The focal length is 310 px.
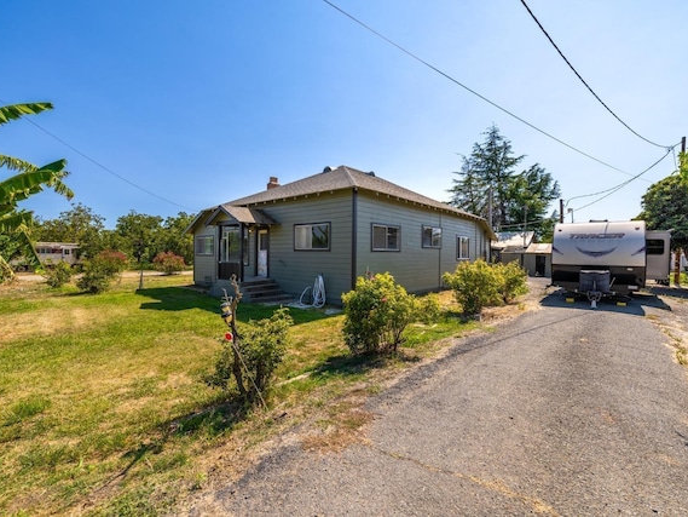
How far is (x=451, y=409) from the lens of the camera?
11.6ft

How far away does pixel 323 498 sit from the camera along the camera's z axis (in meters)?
2.22

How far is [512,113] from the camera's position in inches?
381

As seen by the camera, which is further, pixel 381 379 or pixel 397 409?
pixel 381 379

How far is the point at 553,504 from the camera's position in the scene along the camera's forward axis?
212cm

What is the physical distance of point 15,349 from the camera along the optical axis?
6.16m

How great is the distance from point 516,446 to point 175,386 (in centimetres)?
441

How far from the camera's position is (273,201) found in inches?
502

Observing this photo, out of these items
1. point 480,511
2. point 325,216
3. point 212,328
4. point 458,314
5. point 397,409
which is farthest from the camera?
point 325,216

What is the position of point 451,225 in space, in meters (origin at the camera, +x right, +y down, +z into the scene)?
(5.53, -1.68, 15.50)

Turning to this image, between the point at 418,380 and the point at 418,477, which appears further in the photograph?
the point at 418,380

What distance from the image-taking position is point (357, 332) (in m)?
5.39

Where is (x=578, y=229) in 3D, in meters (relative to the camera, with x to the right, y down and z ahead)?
(9.29, -1.15, 11.85)

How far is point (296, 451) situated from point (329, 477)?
1.62ft

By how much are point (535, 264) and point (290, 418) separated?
2566 cm

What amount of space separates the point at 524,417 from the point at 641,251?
11163mm

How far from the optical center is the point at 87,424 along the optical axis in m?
3.57

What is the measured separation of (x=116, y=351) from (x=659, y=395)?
8.76 metres

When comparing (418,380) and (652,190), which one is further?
(652,190)

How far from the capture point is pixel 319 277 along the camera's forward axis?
11.1 metres

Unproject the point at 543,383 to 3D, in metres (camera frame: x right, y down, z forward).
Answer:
(2.82, 1.75, 4.24)

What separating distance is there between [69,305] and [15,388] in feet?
24.4

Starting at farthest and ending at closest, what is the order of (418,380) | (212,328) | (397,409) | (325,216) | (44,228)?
(44,228), (325,216), (212,328), (418,380), (397,409)
